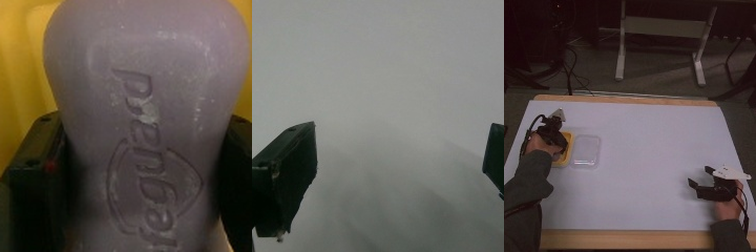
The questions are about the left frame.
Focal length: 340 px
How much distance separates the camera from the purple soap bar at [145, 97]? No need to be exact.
7 centimeters

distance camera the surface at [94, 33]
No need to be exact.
6 centimeters

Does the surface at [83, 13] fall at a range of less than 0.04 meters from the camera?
no

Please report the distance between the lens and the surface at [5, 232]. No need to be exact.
6 centimeters

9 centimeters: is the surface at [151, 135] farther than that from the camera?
no

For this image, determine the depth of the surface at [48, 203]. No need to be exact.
7 centimeters

